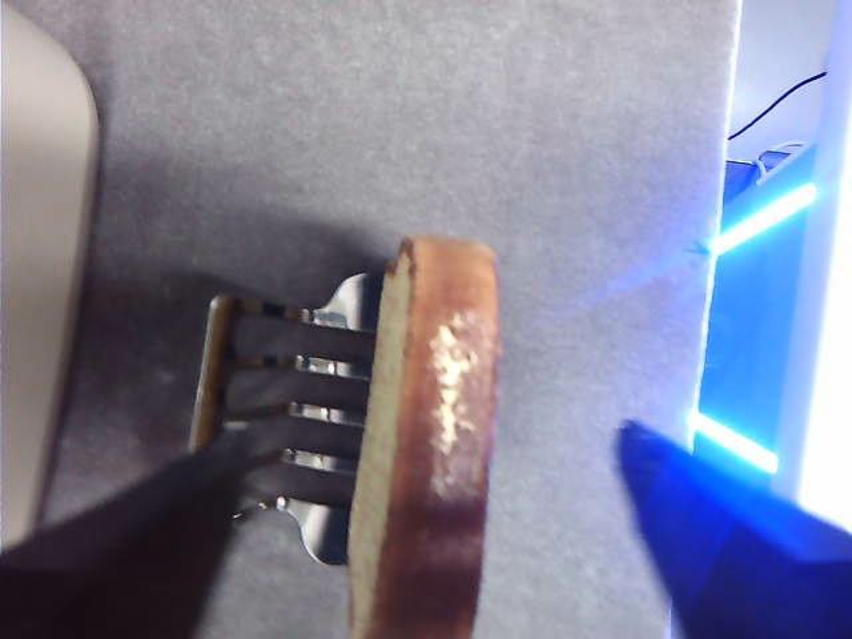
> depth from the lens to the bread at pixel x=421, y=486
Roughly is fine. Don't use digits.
Ninety-seven millimetres.
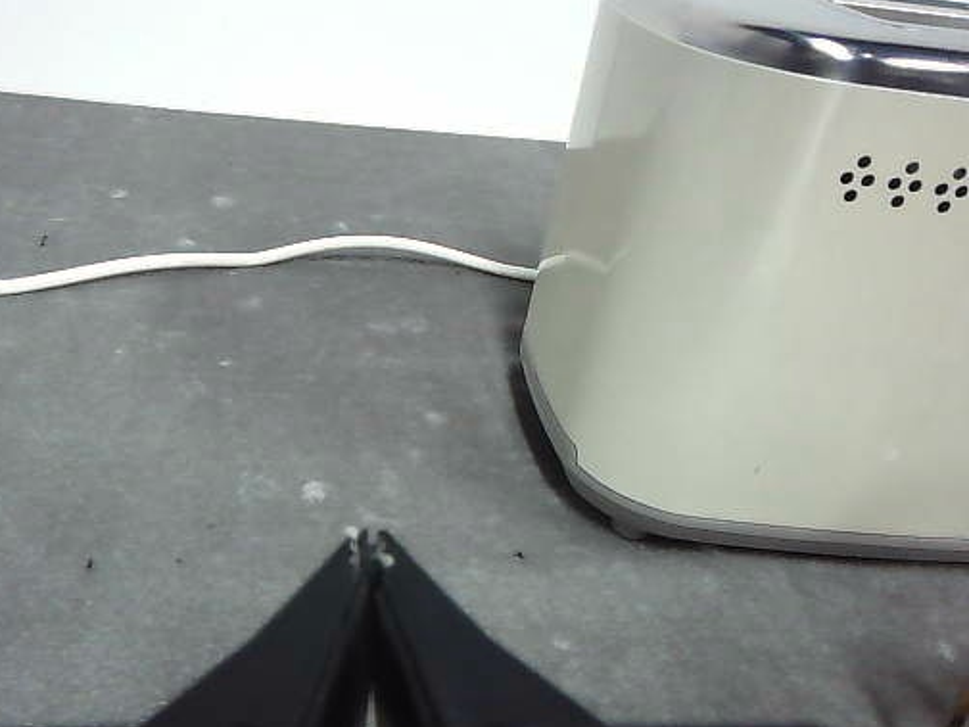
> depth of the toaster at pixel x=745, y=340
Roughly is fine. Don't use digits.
Two hundred sixty-five millimetres.
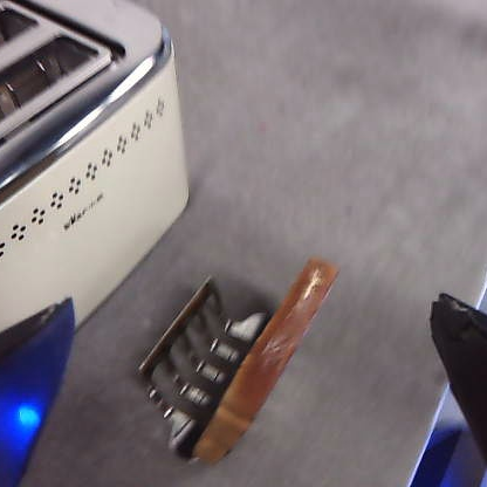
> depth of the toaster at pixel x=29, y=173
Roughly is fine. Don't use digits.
Two hundred seventy-four millimetres.
